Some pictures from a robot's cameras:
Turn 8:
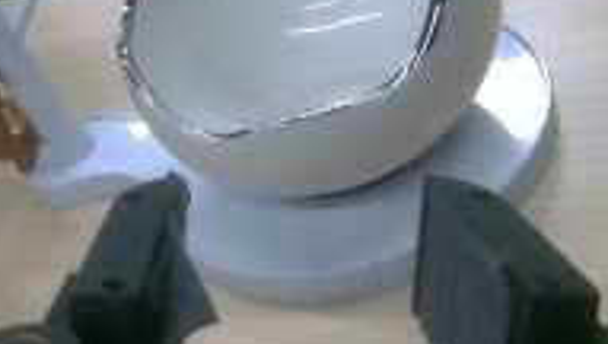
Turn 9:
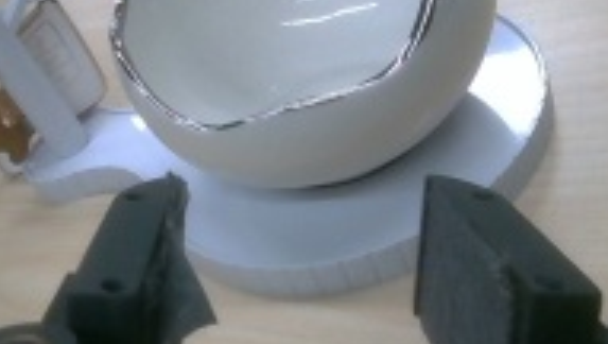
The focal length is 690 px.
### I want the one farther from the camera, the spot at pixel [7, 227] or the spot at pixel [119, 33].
The spot at pixel [7, 227]

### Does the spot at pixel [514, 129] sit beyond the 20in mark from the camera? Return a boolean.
False

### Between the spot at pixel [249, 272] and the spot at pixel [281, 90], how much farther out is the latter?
Approximately 1.9in

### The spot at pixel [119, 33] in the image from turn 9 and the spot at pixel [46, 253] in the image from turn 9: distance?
Approximately 4.9in

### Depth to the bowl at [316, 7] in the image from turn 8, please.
Approximately 11.2in

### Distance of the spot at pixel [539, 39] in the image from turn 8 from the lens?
Approximately 12.3in

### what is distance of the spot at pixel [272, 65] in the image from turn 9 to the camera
Approximately 11.3in

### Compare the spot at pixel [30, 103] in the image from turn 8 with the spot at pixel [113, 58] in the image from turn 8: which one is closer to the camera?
The spot at pixel [30, 103] in the image from turn 8

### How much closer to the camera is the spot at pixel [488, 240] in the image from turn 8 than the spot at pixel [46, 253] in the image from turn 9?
9.0in

